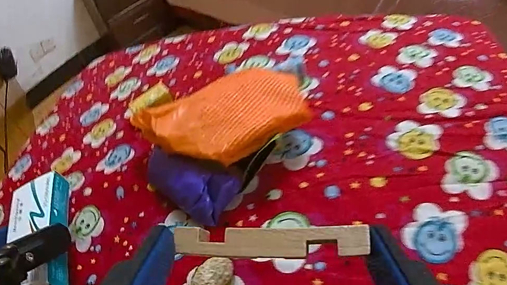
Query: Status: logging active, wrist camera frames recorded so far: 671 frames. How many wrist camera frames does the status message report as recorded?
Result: 671 frames
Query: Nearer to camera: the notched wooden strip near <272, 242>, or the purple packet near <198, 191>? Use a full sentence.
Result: Of the notched wooden strip near <272, 242> and the purple packet near <198, 191>, the lower depth value goes to the notched wooden strip.
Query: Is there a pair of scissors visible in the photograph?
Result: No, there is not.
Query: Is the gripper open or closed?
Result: The gripper is open, with its fingers spread apart.
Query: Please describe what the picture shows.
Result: The picture shows a table covered with a red cloth patterned with smiling flowers, on which lie a crumpled orange item, a purple item and a white and teal box, with a notched wooden strip in the foreground.
